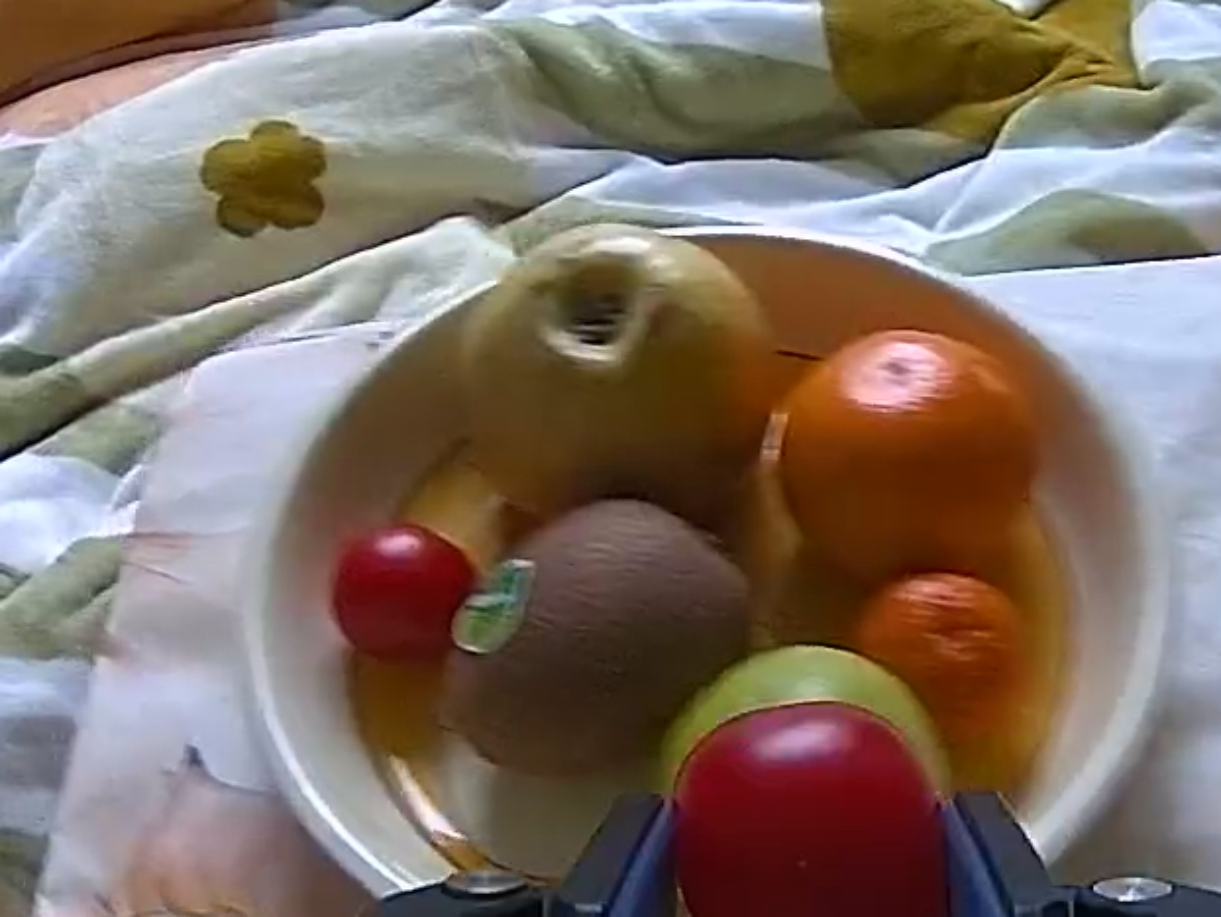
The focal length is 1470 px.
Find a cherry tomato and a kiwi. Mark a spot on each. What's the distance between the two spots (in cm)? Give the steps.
Cherry tomato: pixel (401, 584), depth ≈ 29.8 cm
Kiwi: pixel (609, 619), depth ≈ 27.2 cm
Offset in the image plane ≈ 4.8 cm
Depth offset = 29.8 - 27.2 = 2.6 cm
Straight-line distance = √(offset in the image plane² + depth offset²) = √(4.8² + 2.6²) = 5.5 cm
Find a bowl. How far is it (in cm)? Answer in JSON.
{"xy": [391, 432], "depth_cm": 33.4}
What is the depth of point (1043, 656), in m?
0.305
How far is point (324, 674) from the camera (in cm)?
29.7
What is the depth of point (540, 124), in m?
0.715
